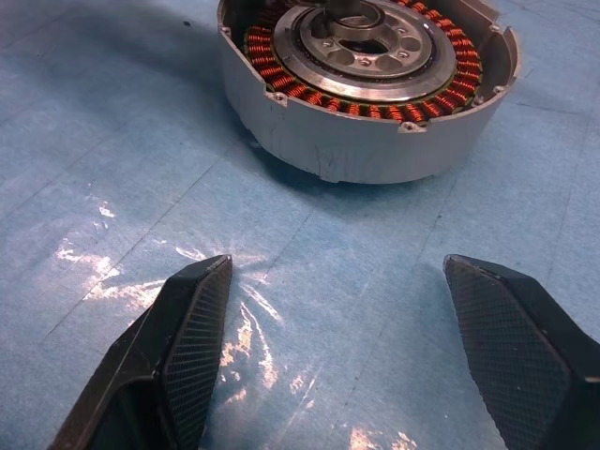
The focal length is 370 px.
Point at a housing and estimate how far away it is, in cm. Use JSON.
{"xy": [375, 121], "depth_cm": 9.8}
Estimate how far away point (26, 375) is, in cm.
9.2
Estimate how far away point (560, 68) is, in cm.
17.8
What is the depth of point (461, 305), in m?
0.09
